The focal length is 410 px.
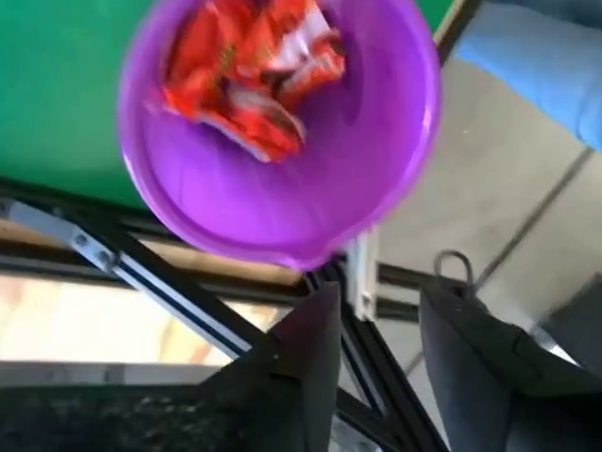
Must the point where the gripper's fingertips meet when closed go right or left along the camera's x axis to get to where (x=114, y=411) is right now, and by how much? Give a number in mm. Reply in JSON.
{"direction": "left", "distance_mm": 38}

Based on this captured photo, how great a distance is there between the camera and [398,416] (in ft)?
0.929

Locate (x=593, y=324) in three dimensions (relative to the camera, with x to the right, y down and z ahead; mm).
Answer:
(1878, 633, 2396)

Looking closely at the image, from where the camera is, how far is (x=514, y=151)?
1.588 meters

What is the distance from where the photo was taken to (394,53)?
0.755 feet

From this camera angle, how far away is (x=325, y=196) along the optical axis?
0.943 feet

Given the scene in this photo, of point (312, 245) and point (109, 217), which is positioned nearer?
point (312, 245)

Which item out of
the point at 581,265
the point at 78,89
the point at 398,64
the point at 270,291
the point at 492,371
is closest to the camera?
the point at 492,371

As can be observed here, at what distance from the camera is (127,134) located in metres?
0.189

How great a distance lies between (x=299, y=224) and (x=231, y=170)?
0.062m

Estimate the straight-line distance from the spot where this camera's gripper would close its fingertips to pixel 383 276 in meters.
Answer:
0.402

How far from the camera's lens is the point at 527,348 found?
0.065 m

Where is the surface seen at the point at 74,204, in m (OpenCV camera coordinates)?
(-0.171, -0.017, 0.327)

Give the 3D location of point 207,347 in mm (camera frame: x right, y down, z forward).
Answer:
(-108, 141, 486)

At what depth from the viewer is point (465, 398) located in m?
0.071

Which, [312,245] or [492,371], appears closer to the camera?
[492,371]

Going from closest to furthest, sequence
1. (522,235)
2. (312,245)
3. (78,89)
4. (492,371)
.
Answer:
(492,371) < (312,245) < (78,89) < (522,235)

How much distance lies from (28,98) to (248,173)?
0.151 meters

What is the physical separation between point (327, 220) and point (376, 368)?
0.429 ft

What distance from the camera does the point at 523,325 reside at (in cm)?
254.7

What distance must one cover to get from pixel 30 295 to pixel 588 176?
2.214m

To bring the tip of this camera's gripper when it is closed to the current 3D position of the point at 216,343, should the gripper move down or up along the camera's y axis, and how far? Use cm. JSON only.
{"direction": "down", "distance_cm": 6.3}

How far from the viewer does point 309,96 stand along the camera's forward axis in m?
0.322

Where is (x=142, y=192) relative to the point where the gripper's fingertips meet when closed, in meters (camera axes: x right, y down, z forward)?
(-0.099, -0.036, 0.101)

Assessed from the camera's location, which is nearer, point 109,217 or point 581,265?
point 109,217

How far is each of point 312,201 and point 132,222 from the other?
157 mm

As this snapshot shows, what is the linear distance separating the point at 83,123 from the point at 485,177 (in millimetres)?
1619
